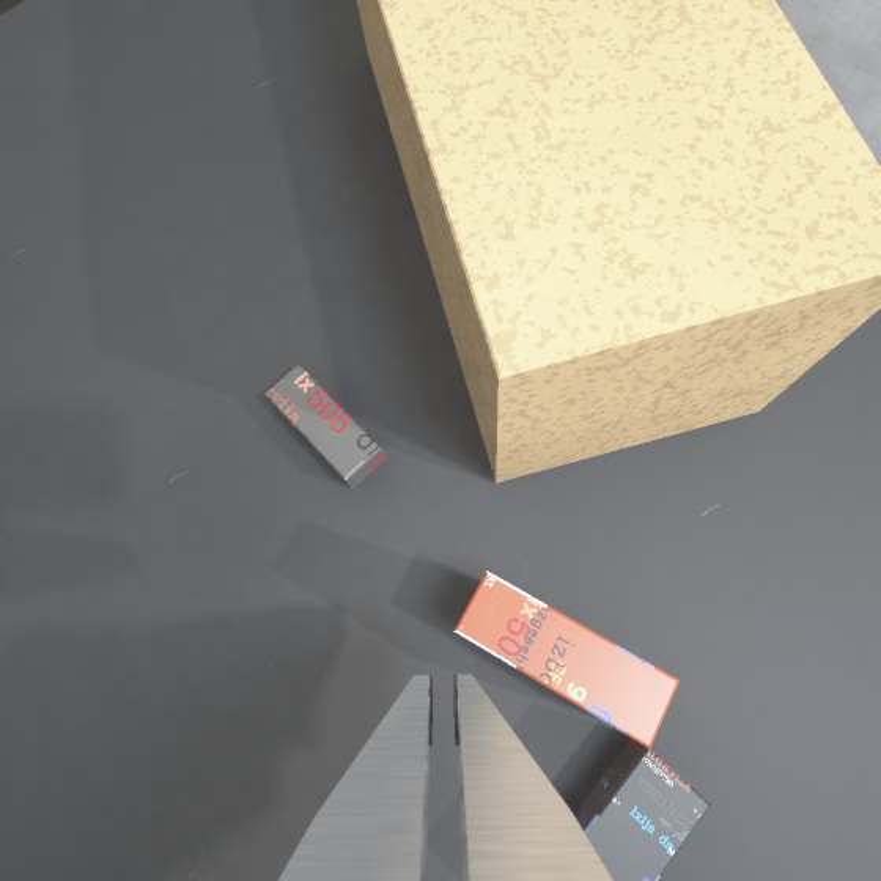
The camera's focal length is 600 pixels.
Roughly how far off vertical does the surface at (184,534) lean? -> approx. 90°
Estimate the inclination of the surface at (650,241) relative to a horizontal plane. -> approx. 0°
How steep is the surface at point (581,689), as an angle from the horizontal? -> approx. 0°
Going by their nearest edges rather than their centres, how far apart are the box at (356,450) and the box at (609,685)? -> approx. 0.07 metres
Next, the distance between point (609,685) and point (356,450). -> approx. 0.13 metres
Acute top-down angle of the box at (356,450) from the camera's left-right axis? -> approx. 46°
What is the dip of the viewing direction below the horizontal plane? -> approx. 71°
